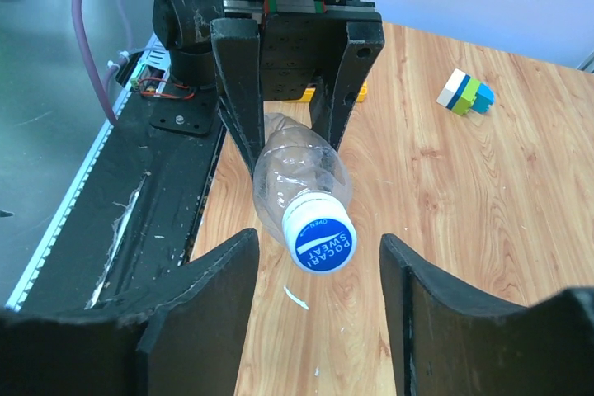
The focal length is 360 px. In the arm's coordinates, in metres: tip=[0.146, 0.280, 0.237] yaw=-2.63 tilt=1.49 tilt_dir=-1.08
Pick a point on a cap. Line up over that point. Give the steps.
Cap: at (319, 237)
Where the gripper would land: (318, 238)
Error right in the picture: about 0.000 m
Error up in the picture: about 0.000 m
Picture right, in the arm's axes = (cos(yaw), sin(yaw)) = (cos(-2.63), sin(-2.63)) = (-0.872, -0.490)
Picture up, in the arm's axes = (-sin(yaw), cos(yaw)) = (0.490, -0.872)
Move = error right * picture right + error up * picture up = 0.000 * (-0.872, -0.490) + 0.000 * (0.490, -0.872) = (0.000, 0.000) m
New position = tip + move = (0.146, 0.280) + (0.000, 0.000) = (0.146, 0.280) m
Length of the move = sqrt(0.000^2 + 0.000^2) = 0.000 m
Already lined up (within 0.02 m)? 0.000 < 0.02, so yes
